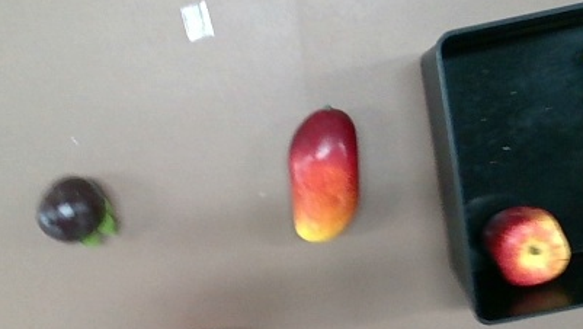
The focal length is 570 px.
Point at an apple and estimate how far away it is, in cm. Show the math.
Pixel: (527, 243)
Opposite edges: (509, 208), (545, 281)
Apparent size = √((545 − 509)² + (281 − 208)²) = 81 px
Actual size ≈ 7.3 cm
Distance from the camera = focal length × actual size ÷ apparent size = 570 × 7.3 ÷ 81 = 51.4 cm
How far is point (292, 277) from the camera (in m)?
0.566
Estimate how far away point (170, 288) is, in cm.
57.2
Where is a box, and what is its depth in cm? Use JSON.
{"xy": [537, 125], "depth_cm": 53.0}
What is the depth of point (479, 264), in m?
0.558
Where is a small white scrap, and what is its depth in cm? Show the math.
Pixel: (196, 21)
Opposite edges: (192, 4), (201, 38)
Apparent size = √((201 − 192)² + (38 − 4)²) = 35 px
Actual size ≈ 3.1 cm
Distance from the camera = focal length × actual size ÷ apparent size = 570 × 3.1 ÷ 35 = 50.5 cm
